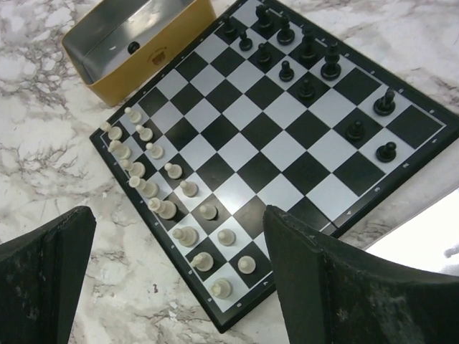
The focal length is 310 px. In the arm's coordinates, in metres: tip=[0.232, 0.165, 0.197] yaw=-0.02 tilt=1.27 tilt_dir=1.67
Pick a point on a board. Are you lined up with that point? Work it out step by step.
Board: pixel (257, 143)
Spot straight below the gripper: (247, 253)
Gap right in the picture: about 0.020 m
Gap up in the picture: about 0.109 m
Picture right, in the arm's axes = (cos(yaw), sin(yaw)) = (cos(-0.02), sin(-0.02)) = (1.000, -0.020)
Picture up, in the arm's axes = (-sin(yaw), cos(yaw)) = (0.020, 1.000)
Move = gap right * picture right + gap up * picture up = 0.020 * (1.000, -0.020) + 0.109 * (0.020, 1.000) = (0.022, 0.109) m
New position = tip + move = (0.232, 0.165) + (0.022, 0.109) = (0.254, 0.274) m
Distance to move = sqrt(0.022^2 + 0.109^2) = 0.111 m
Lined up (within 0.02 m)? 0.111 >= 0.02, so no
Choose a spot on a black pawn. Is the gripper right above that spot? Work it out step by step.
Black pawn: pixel (330, 68)
Spot straight below the gripper: (247, 253)
Gap right in the picture: about 0.101 m
Gap up in the picture: about 0.170 m
Picture right, in the arm's axes = (cos(yaw), sin(yaw)) = (cos(-0.02), sin(-0.02)) = (1.000, -0.020)
Picture up, in the arm's axes = (-sin(yaw), cos(yaw)) = (0.020, 1.000)
Move = gap right * picture right + gap up * picture up = 0.101 * (1.000, -0.020) + 0.170 * (0.020, 1.000) = (0.104, 0.168) m
New position = tip + move = (0.232, 0.165) + (0.104, 0.168) = (0.336, 0.333) m
Distance to move = sqrt(0.104^2 + 0.168^2) = 0.198 m
Lined up (within 0.02 m)? 0.198 >= 0.02, so no
